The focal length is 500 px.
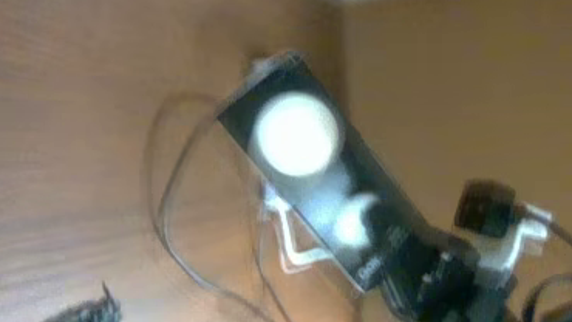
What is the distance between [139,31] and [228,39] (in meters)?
0.163

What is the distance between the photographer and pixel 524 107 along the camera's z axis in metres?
0.951

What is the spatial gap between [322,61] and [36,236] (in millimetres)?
667

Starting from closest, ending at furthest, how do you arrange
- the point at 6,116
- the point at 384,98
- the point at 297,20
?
the point at 6,116
the point at 297,20
the point at 384,98

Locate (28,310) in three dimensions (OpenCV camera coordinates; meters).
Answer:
(-0.184, 0.108, 0.393)

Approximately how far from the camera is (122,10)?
0.496 meters

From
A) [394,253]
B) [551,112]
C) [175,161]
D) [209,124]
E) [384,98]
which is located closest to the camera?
[394,253]

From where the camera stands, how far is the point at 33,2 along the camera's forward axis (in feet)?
1.349

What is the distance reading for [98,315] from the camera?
0.310ft

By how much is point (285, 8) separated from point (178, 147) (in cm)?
36.9

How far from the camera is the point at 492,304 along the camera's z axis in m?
0.336

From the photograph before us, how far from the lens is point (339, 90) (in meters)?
1.058

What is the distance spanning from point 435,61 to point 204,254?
0.676 m

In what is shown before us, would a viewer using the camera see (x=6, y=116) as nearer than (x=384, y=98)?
Yes

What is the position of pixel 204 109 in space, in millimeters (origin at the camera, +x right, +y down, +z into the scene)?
(-92, -61, 610)

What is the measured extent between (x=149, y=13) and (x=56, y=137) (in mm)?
172

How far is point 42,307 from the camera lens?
40.4 centimetres

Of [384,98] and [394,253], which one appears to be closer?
[394,253]

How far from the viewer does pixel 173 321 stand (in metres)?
0.538

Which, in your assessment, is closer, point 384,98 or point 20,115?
point 20,115

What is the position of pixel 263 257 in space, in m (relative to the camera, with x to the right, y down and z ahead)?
(-0.029, 0.135, 0.715)

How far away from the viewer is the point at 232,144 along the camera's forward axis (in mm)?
658

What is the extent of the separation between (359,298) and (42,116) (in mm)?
845
